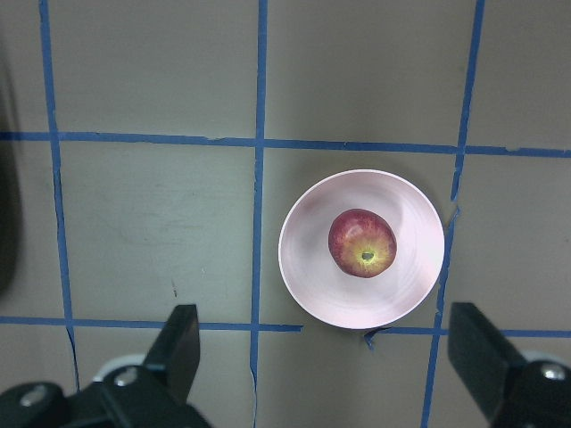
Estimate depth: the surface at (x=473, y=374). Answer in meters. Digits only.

0.125

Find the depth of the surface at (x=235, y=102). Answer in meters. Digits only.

0.475

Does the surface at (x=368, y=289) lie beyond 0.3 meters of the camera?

Yes

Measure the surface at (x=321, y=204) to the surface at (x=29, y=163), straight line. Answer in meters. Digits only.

0.344

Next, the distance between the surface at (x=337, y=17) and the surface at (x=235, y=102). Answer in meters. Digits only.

0.146

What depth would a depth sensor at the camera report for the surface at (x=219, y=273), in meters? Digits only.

0.520

